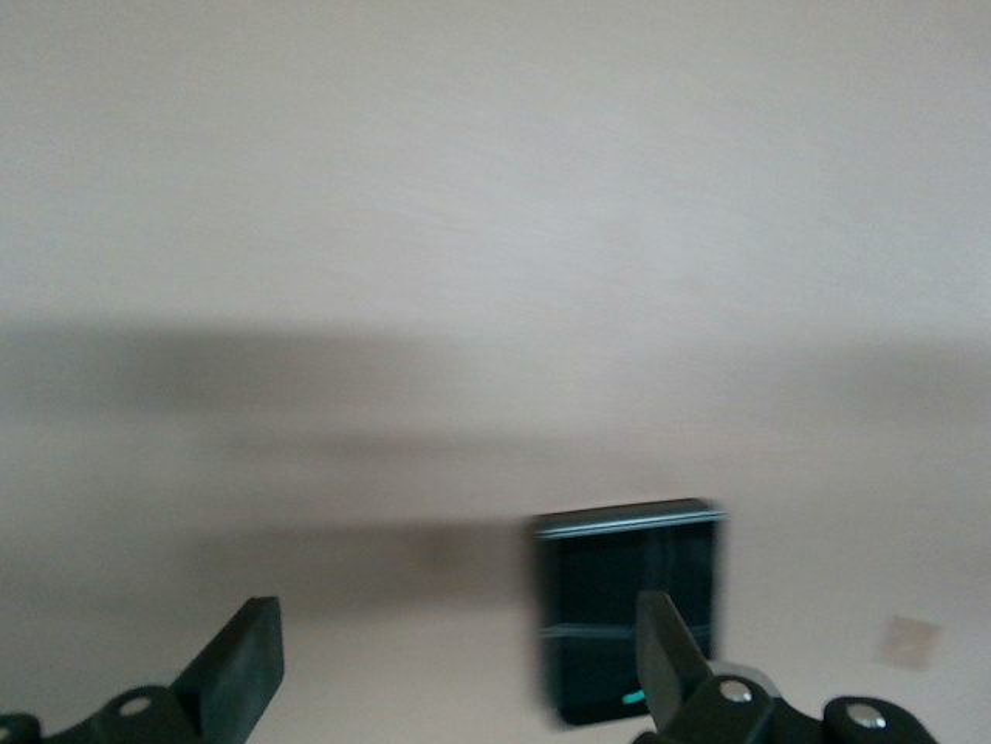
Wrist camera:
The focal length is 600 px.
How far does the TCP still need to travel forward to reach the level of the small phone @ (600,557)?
Approx. 7.2 centimeters.

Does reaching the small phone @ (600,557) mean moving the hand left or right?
Right.

